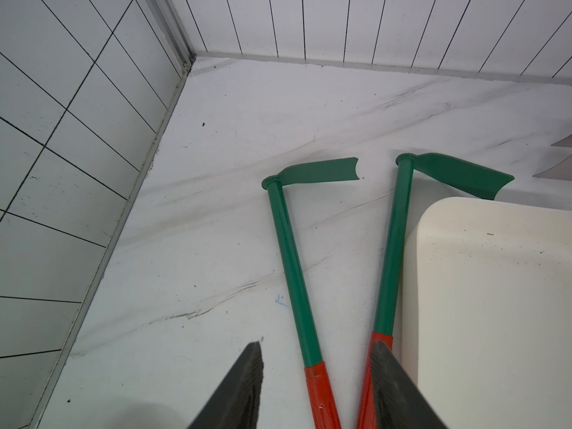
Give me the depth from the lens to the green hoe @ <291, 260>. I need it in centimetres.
About 30.1 centimetres from the camera.
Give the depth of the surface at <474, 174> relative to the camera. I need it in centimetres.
29.3 centimetres or so.
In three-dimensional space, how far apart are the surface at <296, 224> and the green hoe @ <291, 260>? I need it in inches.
It comes to 2.2 inches.
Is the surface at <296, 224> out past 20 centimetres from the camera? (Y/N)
Y
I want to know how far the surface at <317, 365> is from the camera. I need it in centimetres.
About 25.9 centimetres.
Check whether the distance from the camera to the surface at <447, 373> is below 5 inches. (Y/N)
N
